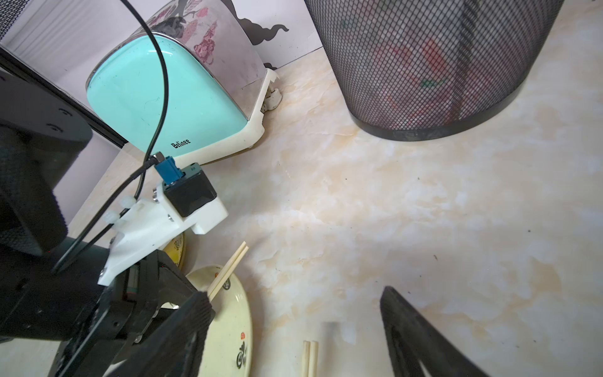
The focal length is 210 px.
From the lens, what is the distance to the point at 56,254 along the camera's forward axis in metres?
0.137

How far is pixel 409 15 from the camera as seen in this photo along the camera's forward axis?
5.71 inches

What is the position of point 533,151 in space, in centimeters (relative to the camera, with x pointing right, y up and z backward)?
(20.2, 2.3, -17.7)

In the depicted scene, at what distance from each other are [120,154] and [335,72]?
797mm

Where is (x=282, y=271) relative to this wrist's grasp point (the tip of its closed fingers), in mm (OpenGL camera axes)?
(-13, -39, -129)

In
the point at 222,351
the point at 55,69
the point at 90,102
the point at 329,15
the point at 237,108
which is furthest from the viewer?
the point at 55,69

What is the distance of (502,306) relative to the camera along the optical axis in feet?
0.459

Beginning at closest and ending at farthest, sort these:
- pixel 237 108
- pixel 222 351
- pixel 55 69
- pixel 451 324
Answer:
pixel 451 324
pixel 222 351
pixel 237 108
pixel 55 69

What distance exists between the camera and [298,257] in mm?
224

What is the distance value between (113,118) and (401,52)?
1.398 feet

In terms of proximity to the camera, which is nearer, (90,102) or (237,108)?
(237,108)

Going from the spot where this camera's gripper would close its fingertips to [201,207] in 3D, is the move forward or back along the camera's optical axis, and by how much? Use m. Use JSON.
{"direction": "forward", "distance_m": 0.074}

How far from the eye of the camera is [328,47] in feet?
0.715

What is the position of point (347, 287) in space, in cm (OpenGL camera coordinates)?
(4.8, -8.8, -18.8)

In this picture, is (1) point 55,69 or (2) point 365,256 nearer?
(2) point 365,256

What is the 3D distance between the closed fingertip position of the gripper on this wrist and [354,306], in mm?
108

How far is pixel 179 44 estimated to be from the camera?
9.98 inches

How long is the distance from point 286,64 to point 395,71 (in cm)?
36.5

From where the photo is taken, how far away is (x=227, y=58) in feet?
1.049

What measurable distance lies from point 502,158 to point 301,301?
0.217m

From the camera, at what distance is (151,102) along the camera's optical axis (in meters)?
0.306

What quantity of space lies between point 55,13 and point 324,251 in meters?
0.789

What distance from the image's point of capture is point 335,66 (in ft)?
0.774

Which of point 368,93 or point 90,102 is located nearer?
point 368,93

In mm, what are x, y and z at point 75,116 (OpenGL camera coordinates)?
(-146, 40, -140)

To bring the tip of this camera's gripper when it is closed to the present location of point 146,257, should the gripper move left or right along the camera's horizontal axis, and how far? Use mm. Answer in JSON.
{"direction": "left", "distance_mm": 123}

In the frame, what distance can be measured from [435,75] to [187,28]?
11.47 inches
